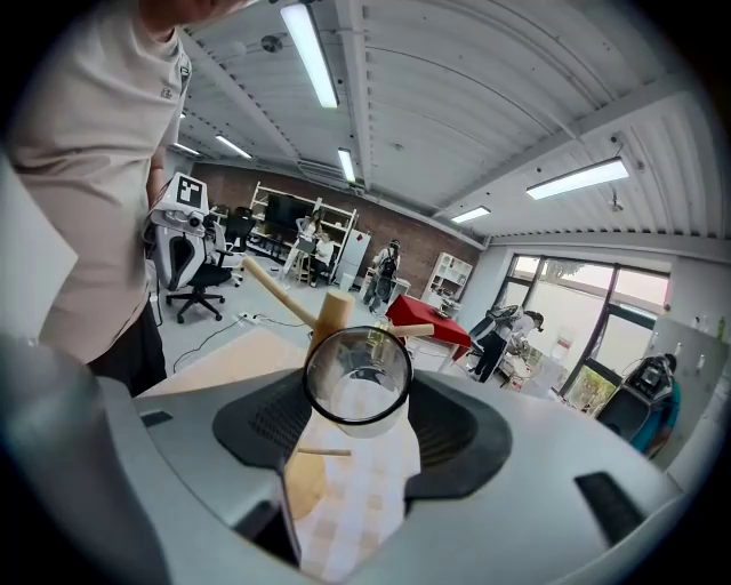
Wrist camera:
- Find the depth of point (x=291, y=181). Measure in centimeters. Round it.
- 439 centimeters
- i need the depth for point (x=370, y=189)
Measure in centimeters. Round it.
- 439 centimeters
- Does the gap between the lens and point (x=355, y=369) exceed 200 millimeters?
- no
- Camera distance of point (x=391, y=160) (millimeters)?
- 2726 millimeters
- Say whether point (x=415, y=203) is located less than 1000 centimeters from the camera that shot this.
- yes
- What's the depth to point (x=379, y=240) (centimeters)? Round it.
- 475 centimeters
